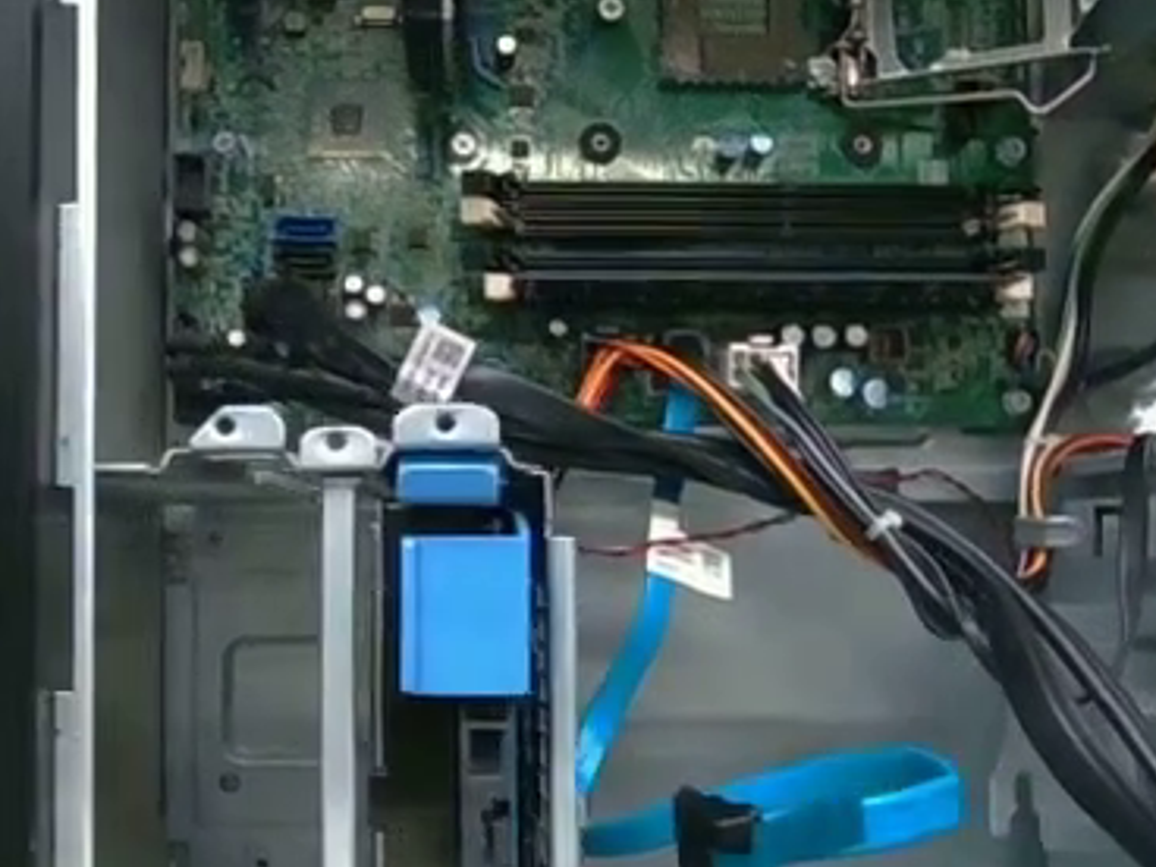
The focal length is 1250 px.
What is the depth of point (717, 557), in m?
0.307
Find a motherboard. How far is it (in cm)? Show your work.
Position in the image: (516, 20)
Edges: (177, 86), (972, 86)
Size in the image = 972 - 177 = 795 px
Physical size: about 22.1 cm
Distance = focal length * physical size / size in the image = 1250 * 22.1 / 795 = 34.7 cm
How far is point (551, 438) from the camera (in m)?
0.286
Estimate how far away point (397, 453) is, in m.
0.208
